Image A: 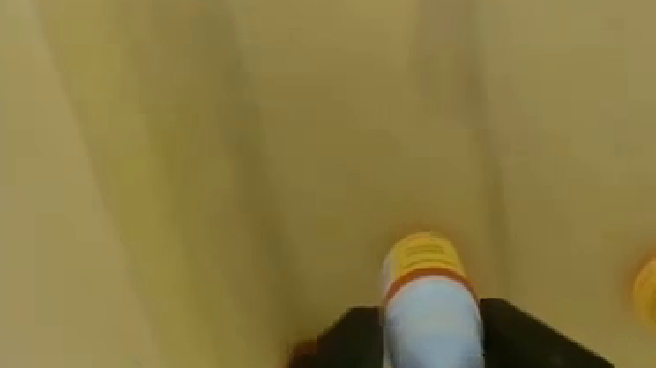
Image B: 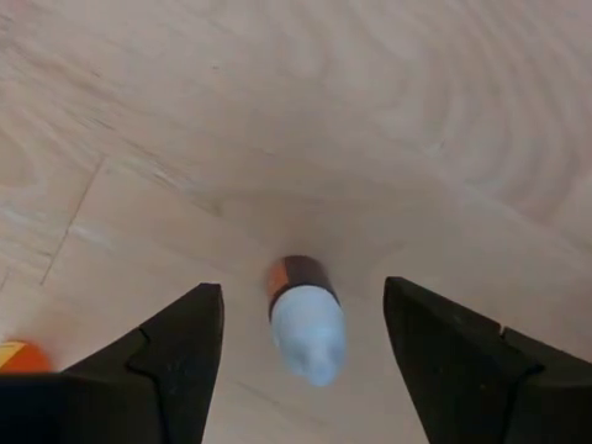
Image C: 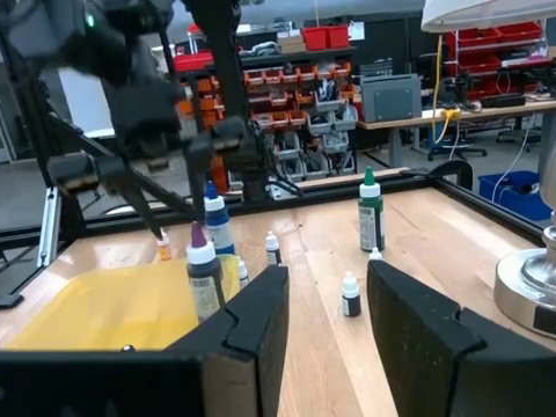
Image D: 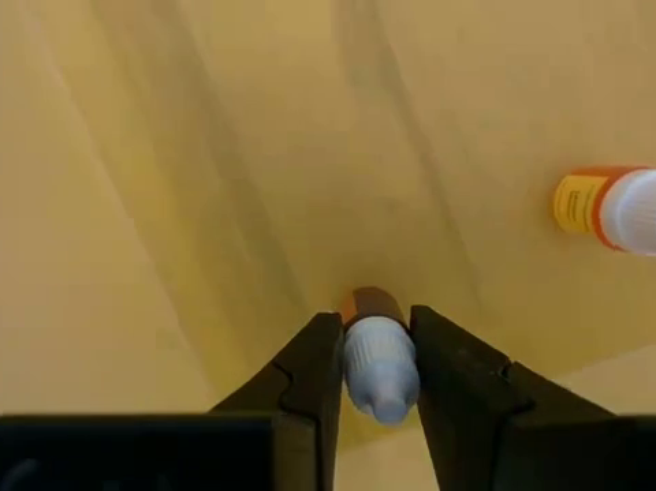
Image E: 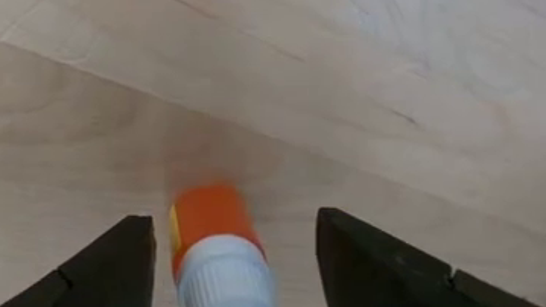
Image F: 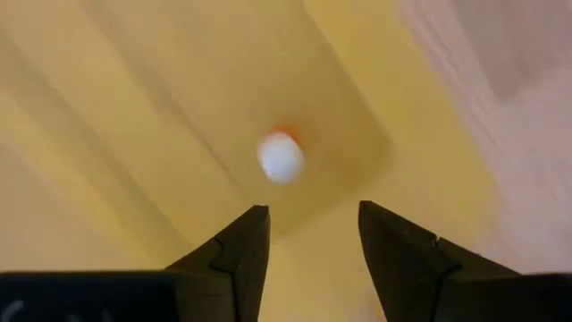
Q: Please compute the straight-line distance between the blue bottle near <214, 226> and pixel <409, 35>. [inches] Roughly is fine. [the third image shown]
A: 148
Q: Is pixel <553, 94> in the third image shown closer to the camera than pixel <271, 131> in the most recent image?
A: No.
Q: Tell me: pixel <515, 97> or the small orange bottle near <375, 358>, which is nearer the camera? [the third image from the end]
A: small orange bottle near <375, 358>
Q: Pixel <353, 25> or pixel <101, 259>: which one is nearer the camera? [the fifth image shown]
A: pixel <101, 259>
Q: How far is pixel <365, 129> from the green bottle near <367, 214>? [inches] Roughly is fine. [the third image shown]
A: 75
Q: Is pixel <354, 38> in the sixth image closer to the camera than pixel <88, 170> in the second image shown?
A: No.
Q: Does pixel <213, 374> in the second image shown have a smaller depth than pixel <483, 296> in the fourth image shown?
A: Yes.
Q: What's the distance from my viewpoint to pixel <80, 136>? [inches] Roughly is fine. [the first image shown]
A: 5
